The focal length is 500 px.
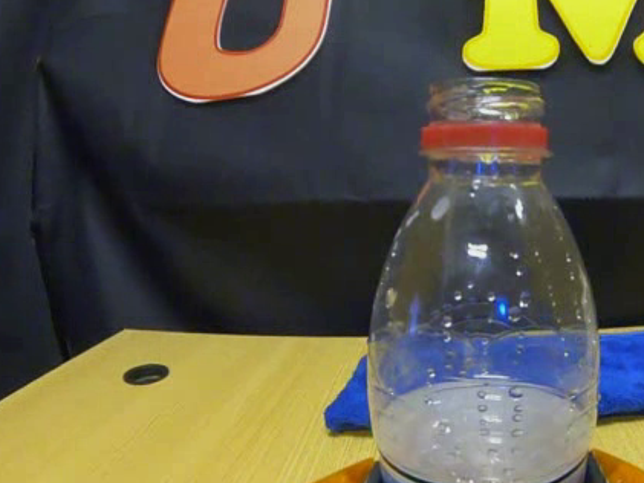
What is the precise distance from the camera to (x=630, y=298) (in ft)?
1.48

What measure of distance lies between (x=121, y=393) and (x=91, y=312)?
0.29 metres

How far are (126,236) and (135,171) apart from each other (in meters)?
0.10

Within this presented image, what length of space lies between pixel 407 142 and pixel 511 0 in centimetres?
21.7

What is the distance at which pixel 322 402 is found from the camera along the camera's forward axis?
395 mm

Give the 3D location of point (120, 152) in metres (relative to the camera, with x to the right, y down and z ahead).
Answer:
(-0.283, -0.134, 0.618)

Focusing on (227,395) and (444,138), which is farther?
(227,395)

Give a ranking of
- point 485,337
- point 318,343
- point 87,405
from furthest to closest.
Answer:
point 318,343, point 87,405, point 485,337

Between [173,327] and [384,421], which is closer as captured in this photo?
[384,421]

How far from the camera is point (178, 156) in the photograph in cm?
58.8

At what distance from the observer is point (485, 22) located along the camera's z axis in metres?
0.46

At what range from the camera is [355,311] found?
21.72 inches

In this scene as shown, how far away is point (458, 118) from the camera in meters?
0.10

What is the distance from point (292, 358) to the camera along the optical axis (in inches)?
19.67

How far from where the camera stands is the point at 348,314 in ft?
1.82

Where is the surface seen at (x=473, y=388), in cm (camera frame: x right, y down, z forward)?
(3.0, 3.6, 9.5)

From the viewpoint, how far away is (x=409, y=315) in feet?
0.34

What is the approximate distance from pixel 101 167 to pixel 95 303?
0.22m

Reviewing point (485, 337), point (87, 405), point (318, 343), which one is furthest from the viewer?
point (318, 343)

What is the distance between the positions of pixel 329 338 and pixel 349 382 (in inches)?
5.85

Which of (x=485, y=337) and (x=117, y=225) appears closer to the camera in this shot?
(x=485, y=337)

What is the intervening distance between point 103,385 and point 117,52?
19.38 inches

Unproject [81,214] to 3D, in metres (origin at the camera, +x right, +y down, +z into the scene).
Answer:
(-0.363, -0.047, 0.662)
